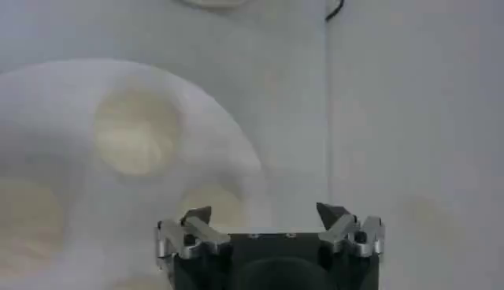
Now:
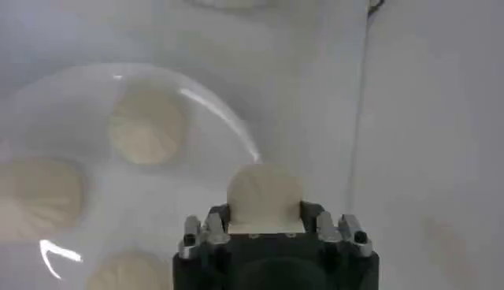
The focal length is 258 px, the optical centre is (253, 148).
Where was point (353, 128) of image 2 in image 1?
[327, 122]
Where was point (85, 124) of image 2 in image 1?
[63, 132]
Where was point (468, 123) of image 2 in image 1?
[432, 110]
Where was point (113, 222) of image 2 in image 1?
[109, 244]
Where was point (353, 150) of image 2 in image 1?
[329, 143]
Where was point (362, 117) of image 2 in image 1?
[332, 112]
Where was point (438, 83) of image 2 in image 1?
[401, 78]
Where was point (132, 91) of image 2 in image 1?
[120, 91]
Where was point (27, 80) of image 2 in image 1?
out of view
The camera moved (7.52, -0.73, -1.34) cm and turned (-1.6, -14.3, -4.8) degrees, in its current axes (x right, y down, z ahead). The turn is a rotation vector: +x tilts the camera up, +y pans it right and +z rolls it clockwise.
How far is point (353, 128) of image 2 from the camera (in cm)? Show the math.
In image 1: (327, 122)
Lens distortion: small
With the camera's turn undone = (327, 122) rotated by (1.6, 14.3, 4.8) degrees = (407, 121)
Disparity in x = 407 - 353 = 54 px
Pixels from centre = 407 - 253 = 154 px
Depth = (focal length · move right - pixels from centre · move ahead) / disparity = (258 · 7.52 - 154 · (-1.34)) / 54 = (1940.16 - (-206.36)) / 54 = 2146.52 / 54 = 39.8 cm
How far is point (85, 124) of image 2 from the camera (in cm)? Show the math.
In image 1: (63, 132)
Lens distortion: small
With the camera's turn undone = (63, 132) rotated by (1.6, 14.3, 4.8) degrees = (150, 116)
Disparity in x = 150 - 85 = 65 px
Pixels from centre = 150 - 253 = -103 px
Depth = (focal length · move right - pixels from centre · move ahead) / disparity = (258 · 7.52 - (-103) · (-1.34)) / 65 = (1940.16 - 138.02) / 65 = 1802.14 / 65 = 27.7 cm
